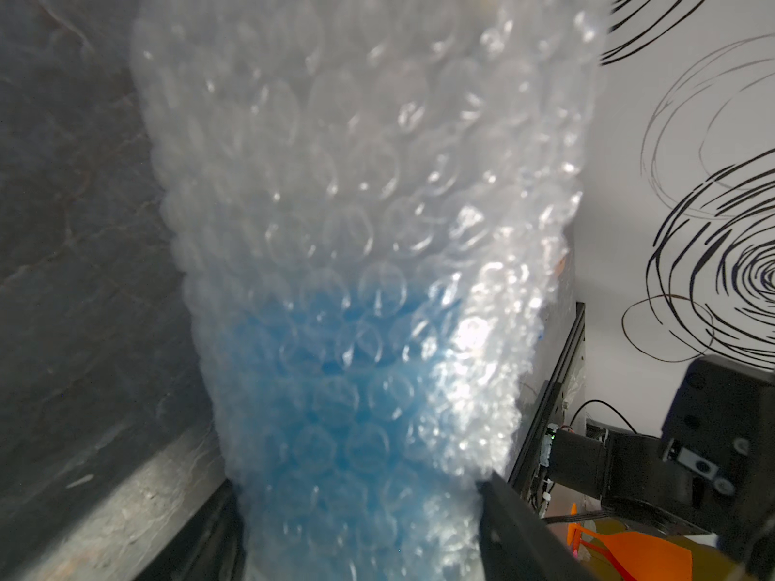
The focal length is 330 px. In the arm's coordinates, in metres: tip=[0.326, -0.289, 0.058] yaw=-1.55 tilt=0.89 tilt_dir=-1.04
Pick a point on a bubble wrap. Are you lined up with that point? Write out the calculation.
Bubble wrap: pixel (368, 134)
Spot straight below the gripper: (360, 475)
Offset right in the picture ≈ -0.025 m, after correcting for the viewing angle (in raw pixels, the point is right of the landing spot)
Offset up in the picture ≈ 0.078 m
Picture right, in the arm's axes = (cos(yaw), sin(yaw)) = (cos(-1.55), sin(-1.55)) = (0.021, -1.000)
Picture up, in the arm's axes = (-sin(yaw), cos(yaw)) = (1.000, 0.021)
Move = offset right × picture right + offset up × picture up = -0.025 × (0.021, -1.000) + 0.078 × (1.000, 0.021) = (0.077, 0.027) m
New position = tip + move = (0.326, -0.289) + (0.077, 0.027) = (0.403, -0.262) m
Length of the move = √(0.077² + 0.027²) = 0.082 m
Lined up (within 0.02 m)? 0.082 ≥ 0.02, so no
